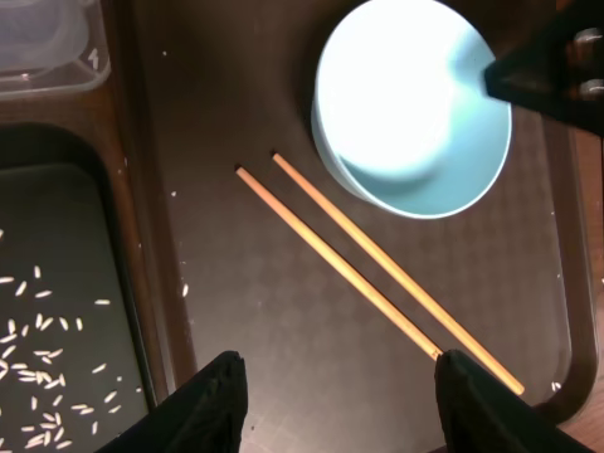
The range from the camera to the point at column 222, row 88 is 23 centimetres.
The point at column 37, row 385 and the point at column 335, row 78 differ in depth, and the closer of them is the point at column 37, row 385.
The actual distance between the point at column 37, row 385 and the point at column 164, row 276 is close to 7 centimetres.
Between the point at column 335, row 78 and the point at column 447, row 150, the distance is 8 centimetres.
